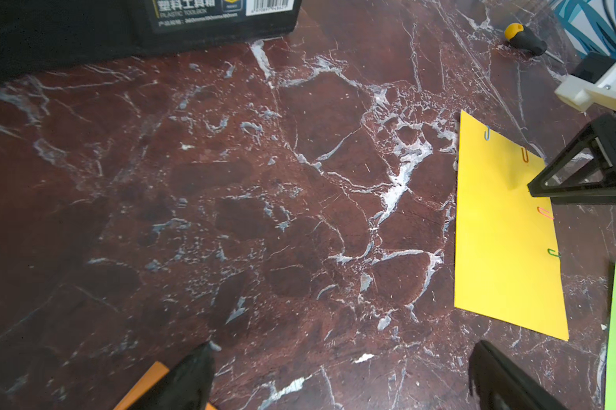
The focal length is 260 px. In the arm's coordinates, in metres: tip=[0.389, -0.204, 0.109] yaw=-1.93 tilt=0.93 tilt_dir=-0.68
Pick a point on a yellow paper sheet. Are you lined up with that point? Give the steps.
Yellow paper sheet: at (509, 283)
Going straight down, the gripper lands at: (289, 338)
Gap right in the image: about 0.217 m
Gap up in the image: about 0.042 m
Image right, in the arm's axes = (cos(yaw), sin(yaw)) = (cos(-1.93), sin(-1.93)) = (-0.352, -0.936)
Image up, in the arm's axes = (-sin(yaw), cos(yaw)) = (0.936, -0.352)
Move = gap right * image right + gap up * image up = 0.217 * (-0.352, -0.936) + 0.042 * (0.936, -0.352) = (-0.037, -0.218) m
Goal = tip + move = (0.389, -0.204) + (-0.037, -0.218) = (0.352, -0.422) m
Length of the move = sqrt((-0.037)^2 + (-0.218)^2) = 0.221 m
Lined up (within 0.02 m)? 0.221 >= 0.02, so no
